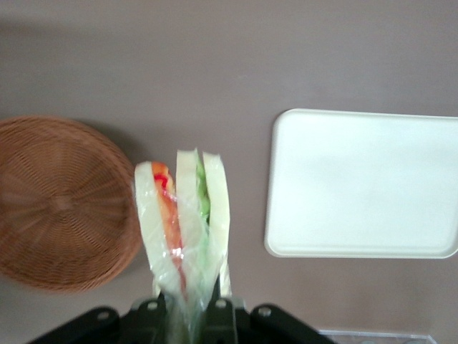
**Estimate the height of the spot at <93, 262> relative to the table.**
28 mm.

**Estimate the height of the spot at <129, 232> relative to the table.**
34 mm.

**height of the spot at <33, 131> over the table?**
34 mm.

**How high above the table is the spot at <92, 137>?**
52 mm.

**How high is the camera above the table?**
470 mm.

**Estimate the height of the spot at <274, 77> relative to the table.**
0 mm.

